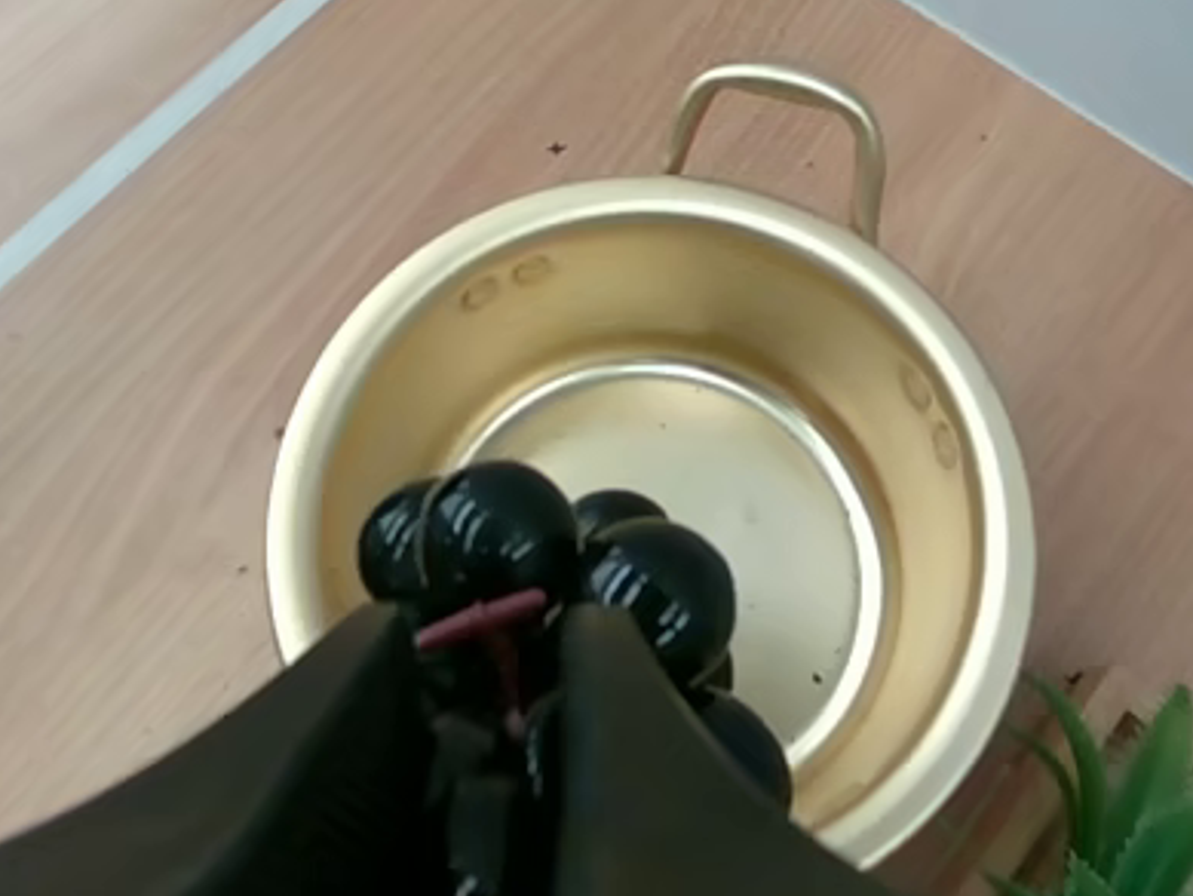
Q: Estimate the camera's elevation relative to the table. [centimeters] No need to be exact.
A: ~32 cm
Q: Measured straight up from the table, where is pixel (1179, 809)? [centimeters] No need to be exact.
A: ~7 cm
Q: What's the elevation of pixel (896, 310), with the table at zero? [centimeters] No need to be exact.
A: ~7 cm
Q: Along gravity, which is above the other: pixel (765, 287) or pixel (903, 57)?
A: pixel (765, 287)
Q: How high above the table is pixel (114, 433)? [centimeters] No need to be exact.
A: ~0 cm
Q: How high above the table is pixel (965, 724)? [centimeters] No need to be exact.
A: ~7 cm
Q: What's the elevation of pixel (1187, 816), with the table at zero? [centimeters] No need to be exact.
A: ~7 cm
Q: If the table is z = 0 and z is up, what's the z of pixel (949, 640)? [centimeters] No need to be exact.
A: ~7 cm
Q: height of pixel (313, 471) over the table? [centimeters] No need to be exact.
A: ~7 cm
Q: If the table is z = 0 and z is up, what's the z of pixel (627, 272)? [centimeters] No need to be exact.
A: ~6 cm
